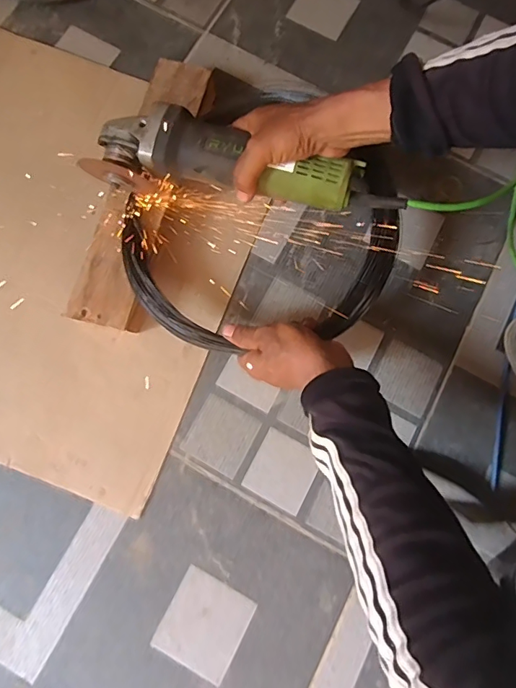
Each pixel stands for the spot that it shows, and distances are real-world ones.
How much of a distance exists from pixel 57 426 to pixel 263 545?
0.891 feet

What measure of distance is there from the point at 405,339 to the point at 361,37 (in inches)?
17.29

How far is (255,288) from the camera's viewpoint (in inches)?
23.02

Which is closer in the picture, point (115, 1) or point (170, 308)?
point (170, 308)

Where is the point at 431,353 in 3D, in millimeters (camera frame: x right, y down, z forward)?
(216, 8, 584)

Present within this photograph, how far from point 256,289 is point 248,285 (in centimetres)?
1.8

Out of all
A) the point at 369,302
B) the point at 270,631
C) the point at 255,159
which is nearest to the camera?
the point at 255,159

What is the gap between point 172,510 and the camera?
22.89 inches

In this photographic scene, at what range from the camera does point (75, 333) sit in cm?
59.6

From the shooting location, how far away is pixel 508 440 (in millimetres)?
577

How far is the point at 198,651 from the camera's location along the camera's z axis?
57.2 cm

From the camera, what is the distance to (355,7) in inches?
24.46

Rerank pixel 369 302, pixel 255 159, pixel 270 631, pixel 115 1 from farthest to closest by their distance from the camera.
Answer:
pixel 115 1
pixel 270 631
pixel 369 302
pixel 255 159

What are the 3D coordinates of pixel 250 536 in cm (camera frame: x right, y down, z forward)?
(-0.6, 20.8, 57.6)

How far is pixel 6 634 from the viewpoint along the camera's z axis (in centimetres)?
58.1

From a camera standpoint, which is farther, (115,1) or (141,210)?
(115,1)

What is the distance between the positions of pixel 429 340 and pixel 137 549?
411 mm

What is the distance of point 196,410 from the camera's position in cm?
58.6

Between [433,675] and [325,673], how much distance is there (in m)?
0.331

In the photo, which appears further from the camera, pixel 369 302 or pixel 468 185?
pixel 468 185

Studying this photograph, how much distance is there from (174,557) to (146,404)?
0.167 metres

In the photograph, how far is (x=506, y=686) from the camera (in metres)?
0.246

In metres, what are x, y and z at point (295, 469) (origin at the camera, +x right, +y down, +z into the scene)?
(0.046, 0.140, 0.581)
